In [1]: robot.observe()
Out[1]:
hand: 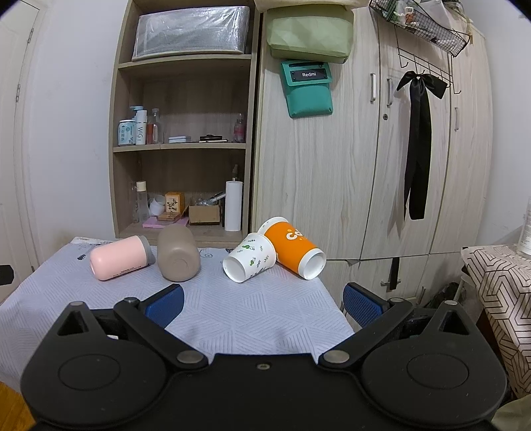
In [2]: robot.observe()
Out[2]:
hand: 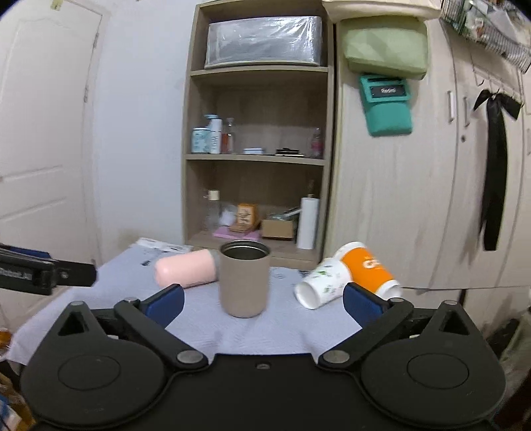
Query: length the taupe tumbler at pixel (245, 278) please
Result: About 121 millimetres.
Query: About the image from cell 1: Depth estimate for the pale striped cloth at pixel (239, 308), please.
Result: It's 354 millimetres away.
